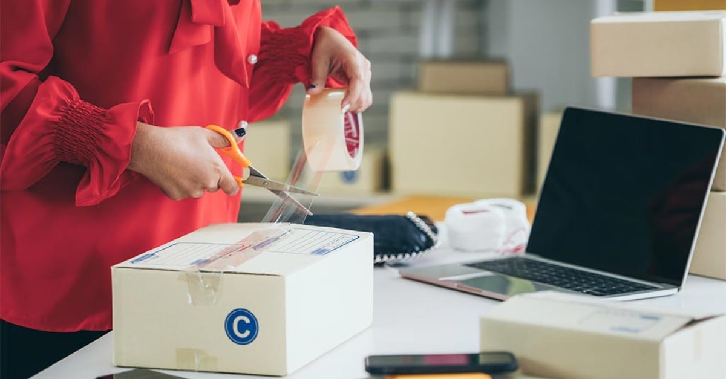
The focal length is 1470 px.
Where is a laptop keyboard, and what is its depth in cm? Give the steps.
Pixel: (560, 277)
Endpoints: (466, 265), (654, 288)
Size in pixels = sqrt((654 - 466)**2 + (288 - 265)**2) = 189 px
Real size ~ 22.5 cm
Depth = focal length * real size / size in pixels = 1470 * 22.5 / 189 = 175.0 cm
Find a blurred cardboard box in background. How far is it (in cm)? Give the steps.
Pixel: (462, 144)
Endpoints: (388, 141), (533, 146)
Size in pixels = sqrt((533 - 388)**2 + (146 - 141)**2) = 145 px
Real size ~ 32.3 cm
Depth = focal length * real size / size in pixels = 1470 * 32.3 / 145 = 327.5 cm
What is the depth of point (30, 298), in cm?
167.2
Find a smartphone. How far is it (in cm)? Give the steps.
Pixel: (442, 363)
Endpoints: (365, 364), (516, 361)
Size in pixels = sqrt((516 - 365)**2 + (364 - 361)**2) = 151 px
Real size ~ 13.7 cm
Depth = focal length * real size / size in pixels = 1470 * 13.7 / 151 = 133.4 cm
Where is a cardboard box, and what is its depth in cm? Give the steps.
Pixel: (242, 298)
Endpoints: (113, 320), (370, 278)
Size in pixels = sqrt((370 - 113)**2 + (320 - 278)**2) = 260 px
Real size ~ 25.4 cm
Depth = focal length * real size / size in pixels = 1470 * 25.4 / 260 = 143.6 cm
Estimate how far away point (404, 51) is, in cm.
373.9
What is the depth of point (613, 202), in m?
1.774
